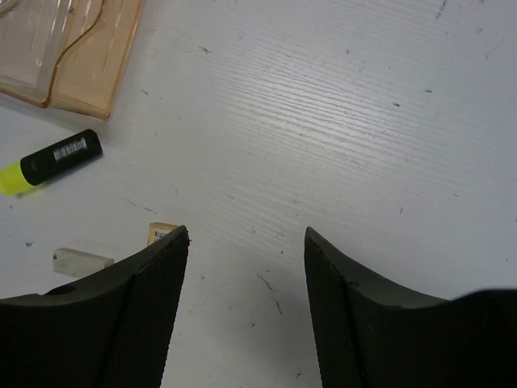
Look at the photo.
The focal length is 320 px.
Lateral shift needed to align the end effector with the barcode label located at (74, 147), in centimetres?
15 centimetres left
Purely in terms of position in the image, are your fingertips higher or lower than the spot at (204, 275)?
higher
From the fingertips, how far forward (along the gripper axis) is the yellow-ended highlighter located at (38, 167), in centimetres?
11 centimetres
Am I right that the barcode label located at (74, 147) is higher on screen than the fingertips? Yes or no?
yes
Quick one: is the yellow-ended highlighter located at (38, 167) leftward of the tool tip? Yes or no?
yes
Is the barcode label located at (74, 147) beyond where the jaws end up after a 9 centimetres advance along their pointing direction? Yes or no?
yes
